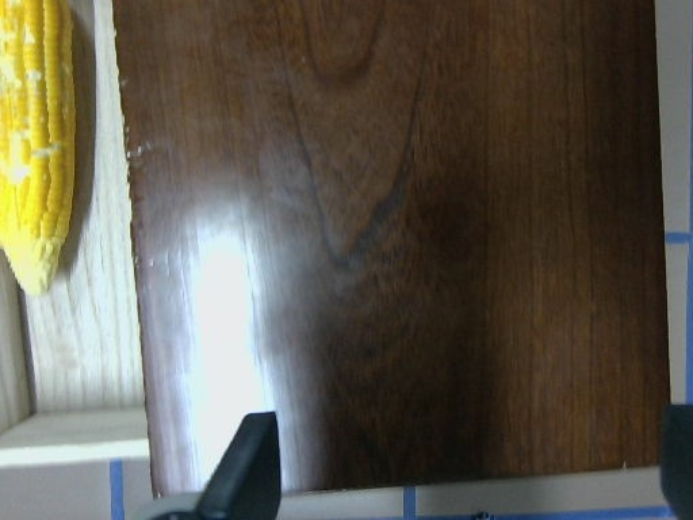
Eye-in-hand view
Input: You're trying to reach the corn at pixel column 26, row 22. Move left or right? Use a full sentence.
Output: Relative to the gripper, the corn is on the left.
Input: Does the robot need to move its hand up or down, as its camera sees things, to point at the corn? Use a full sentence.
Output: In the gripper's camera frame, the direction toward the corn is up.
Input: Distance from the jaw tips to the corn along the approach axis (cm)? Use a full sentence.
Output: Moving straight along its axis, the tool tip reaches the level of the corn after 18.9 cm.
